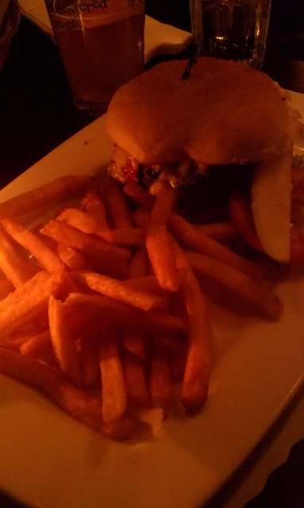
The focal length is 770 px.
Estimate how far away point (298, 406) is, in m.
0.399
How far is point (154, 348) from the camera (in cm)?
40.5
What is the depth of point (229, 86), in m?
0.478
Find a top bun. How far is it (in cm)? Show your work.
Position in the image: (199, 114)
Edge pixels: (107, 114), (288, 116)
Apparent span = √((288 - 107)² + (116 - 114)²) = 181 px
Actual span ≈ 11.1 cm
Depth = focal length × actual span / apparent span = 770 × 11.1 / 181 = 47.2 cm
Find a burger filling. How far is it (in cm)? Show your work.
Position in the image: (188, 182)
Edge pixels: (109, 167), (247, 194)
Apparent span = √((247 - 109)² + (194 - 167)²) = 141 px
Actual span ≈ 8.8 cm
Depth = focal length × actual span / apparent span = 770 × 8.8 / 141 = 48.1 cm
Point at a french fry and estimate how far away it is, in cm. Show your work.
Position in the image: (194, 339)
Edge pixels: (175, 244), (199, 407)
Apparent span = √((199 - 175)² + (407 - 244)²) = 165 px
Actual span ≈ 8.5 cm
Depth = focal length × actual span / apparent span = 770 × 8.5 / 165 = 39.7 cm
